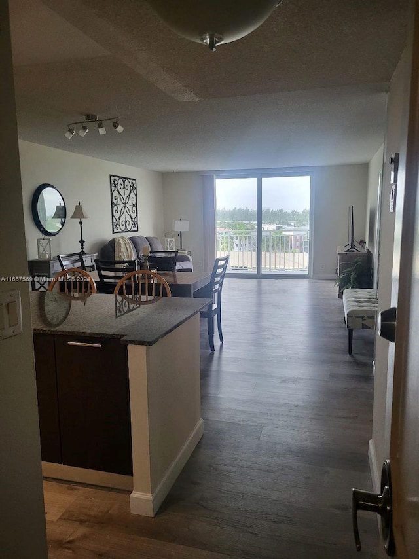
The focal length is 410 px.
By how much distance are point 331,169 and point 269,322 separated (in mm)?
4572

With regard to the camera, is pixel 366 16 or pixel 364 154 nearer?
pixel 366 16

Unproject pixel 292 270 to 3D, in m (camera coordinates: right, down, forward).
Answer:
(1.87, -0.20, 9.23)

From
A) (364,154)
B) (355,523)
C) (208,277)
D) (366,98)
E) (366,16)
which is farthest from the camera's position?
(364,154)

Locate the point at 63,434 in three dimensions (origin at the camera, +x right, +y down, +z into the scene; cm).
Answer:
(-75, 80, 213)

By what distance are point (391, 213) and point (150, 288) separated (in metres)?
2.77

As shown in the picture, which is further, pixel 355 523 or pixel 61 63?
pixel 61 63

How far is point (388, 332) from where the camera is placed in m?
0.72

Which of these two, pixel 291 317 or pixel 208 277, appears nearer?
pixel 208 277

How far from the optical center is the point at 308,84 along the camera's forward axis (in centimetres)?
189

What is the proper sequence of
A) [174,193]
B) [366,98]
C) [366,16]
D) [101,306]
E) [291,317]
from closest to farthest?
[366,16] < [101,306] < [366,98] < [291,317] < [174,193]

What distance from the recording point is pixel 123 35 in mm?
1350

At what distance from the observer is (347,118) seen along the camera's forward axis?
4266 millimetres

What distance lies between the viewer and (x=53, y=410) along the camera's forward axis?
6.94ft

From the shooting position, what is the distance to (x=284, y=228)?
911 cm

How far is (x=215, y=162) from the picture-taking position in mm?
7680

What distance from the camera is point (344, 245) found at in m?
8.69

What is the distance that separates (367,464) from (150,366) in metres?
1.37

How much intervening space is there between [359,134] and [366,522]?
454 cm

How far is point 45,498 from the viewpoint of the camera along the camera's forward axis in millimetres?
2053

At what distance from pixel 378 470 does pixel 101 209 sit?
249 inches

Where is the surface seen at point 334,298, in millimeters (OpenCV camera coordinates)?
(2081, 311, 6875)

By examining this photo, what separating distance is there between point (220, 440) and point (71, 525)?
99 centimetres
